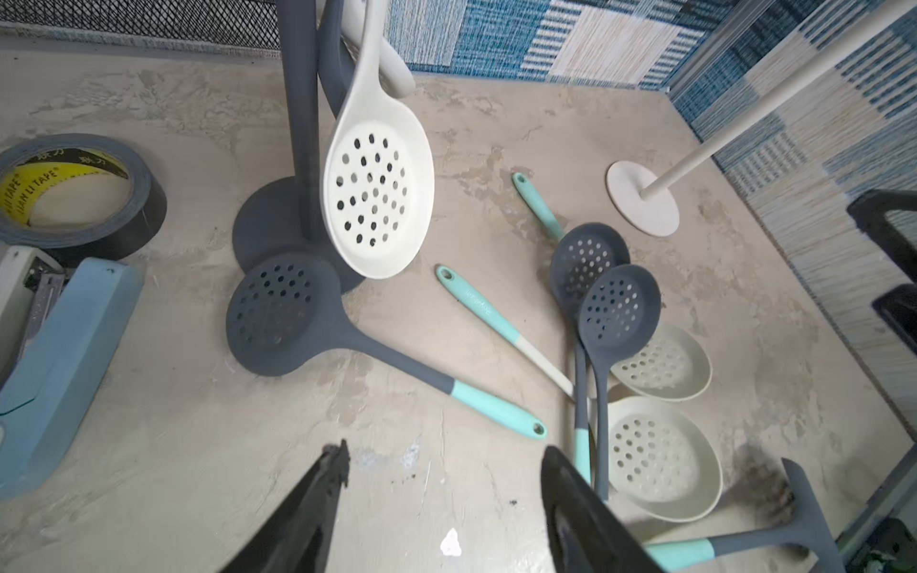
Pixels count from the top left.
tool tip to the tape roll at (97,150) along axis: 22.8 cm
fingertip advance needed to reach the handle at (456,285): 24.2 cm
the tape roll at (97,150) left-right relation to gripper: left
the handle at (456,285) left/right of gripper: right
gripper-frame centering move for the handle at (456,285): right by 1.4 cm, down by 7.4 cm
